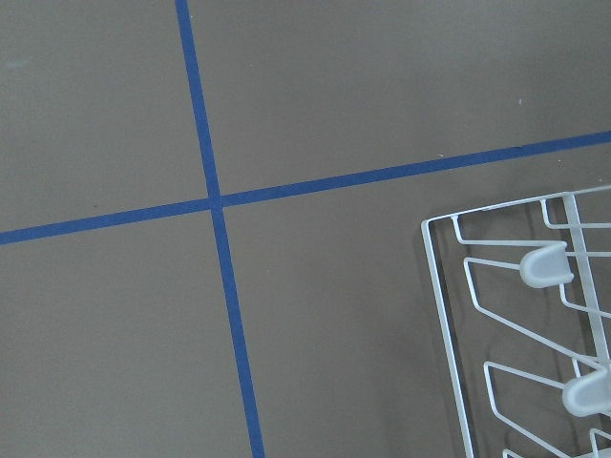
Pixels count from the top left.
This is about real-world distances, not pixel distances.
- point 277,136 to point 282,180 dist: 4 cm
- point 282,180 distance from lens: 38 cm
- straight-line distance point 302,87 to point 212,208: 13 cm
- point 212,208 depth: 38 cm
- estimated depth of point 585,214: 39 cm
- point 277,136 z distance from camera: 38 cm
